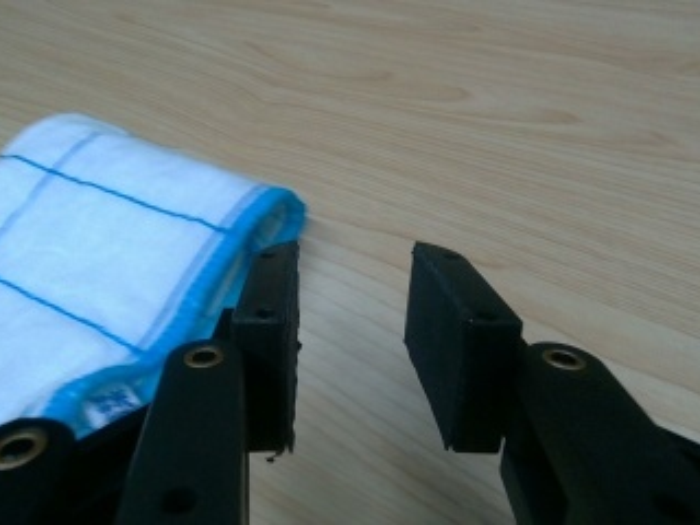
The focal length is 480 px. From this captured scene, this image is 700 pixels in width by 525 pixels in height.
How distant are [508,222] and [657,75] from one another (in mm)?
124

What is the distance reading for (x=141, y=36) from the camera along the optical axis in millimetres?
302

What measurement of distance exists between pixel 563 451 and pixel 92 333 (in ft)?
0.449

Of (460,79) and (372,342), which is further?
(460,79)

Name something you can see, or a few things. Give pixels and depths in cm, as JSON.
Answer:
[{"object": "cloth", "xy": [42, 272], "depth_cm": 15.9}]

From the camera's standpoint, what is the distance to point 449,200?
0.194 m

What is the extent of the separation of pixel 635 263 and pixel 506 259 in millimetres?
42

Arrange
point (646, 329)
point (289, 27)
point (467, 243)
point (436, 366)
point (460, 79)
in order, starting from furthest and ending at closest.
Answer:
point (289, 27) → point (460, 79) → point (467, 243) → point (646, 329) → point (436, 366)

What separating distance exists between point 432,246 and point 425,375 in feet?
0.089

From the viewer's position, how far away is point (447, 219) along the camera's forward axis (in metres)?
0.188

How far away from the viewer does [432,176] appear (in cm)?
20.3

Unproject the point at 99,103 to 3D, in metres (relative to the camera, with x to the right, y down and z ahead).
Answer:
(-0.141, -0.090, 0.255)

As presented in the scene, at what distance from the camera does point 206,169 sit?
17.2 cm

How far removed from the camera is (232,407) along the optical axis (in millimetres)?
61

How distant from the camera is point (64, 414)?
99mm

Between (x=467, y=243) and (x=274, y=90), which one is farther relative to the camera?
(x=274, y=90)

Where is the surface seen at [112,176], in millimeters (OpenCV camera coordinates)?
(-91, -33, 175)

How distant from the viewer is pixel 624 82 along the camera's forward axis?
0.236 m
